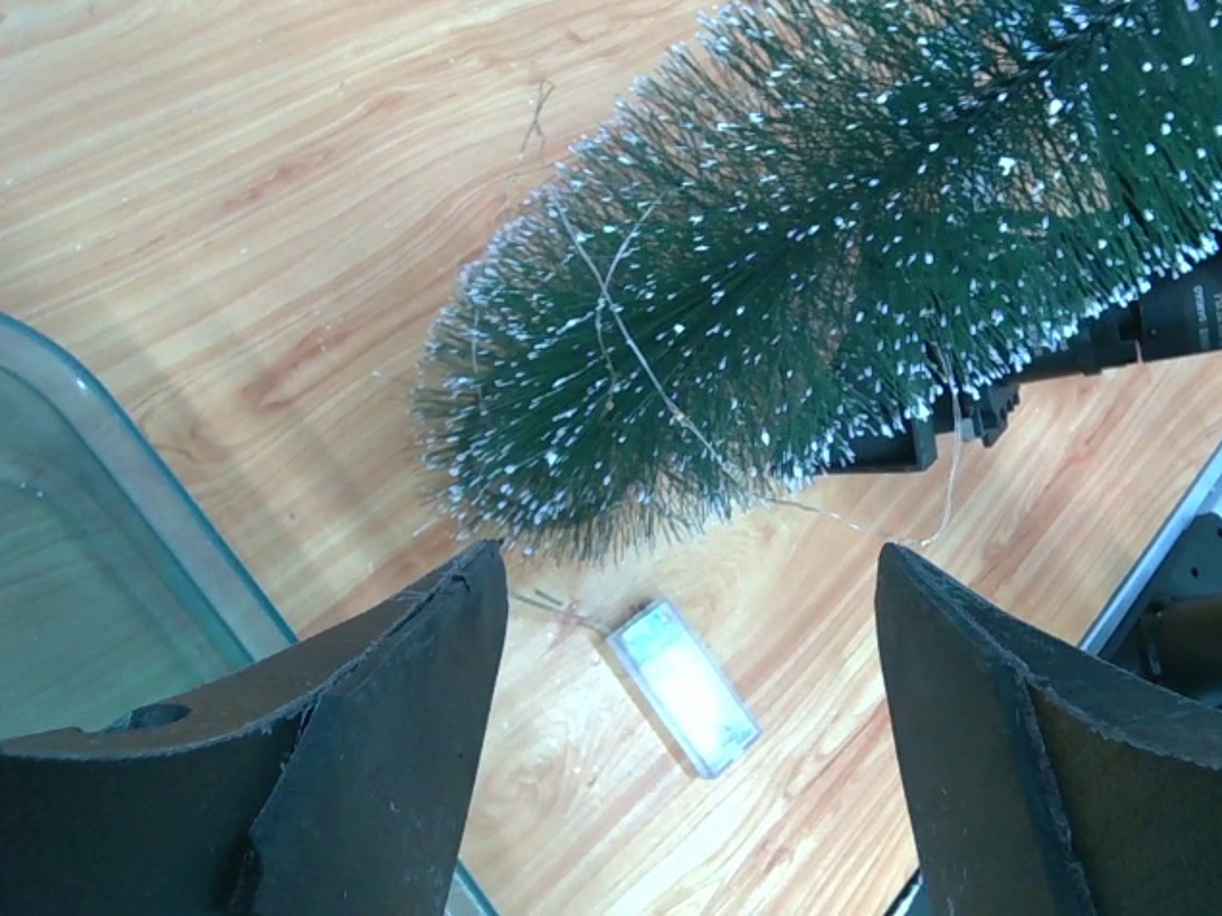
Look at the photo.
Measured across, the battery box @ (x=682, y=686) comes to 1.4in.
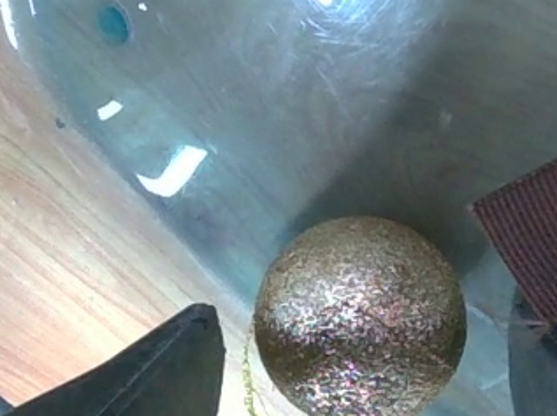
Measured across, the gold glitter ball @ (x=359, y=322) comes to 1.5in.
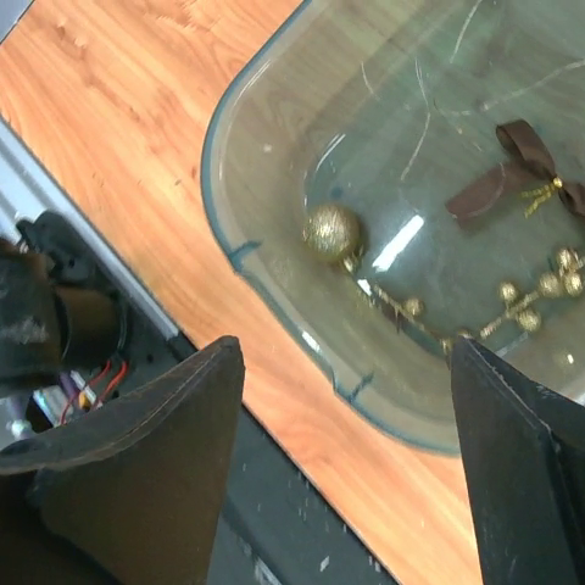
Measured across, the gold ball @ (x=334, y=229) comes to 1.5in.
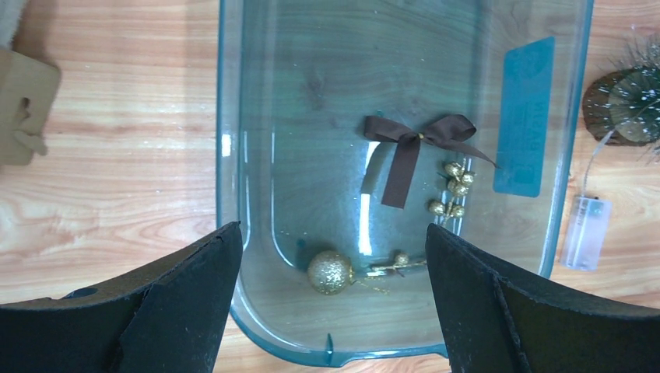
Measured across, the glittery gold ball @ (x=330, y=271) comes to 1.5in.
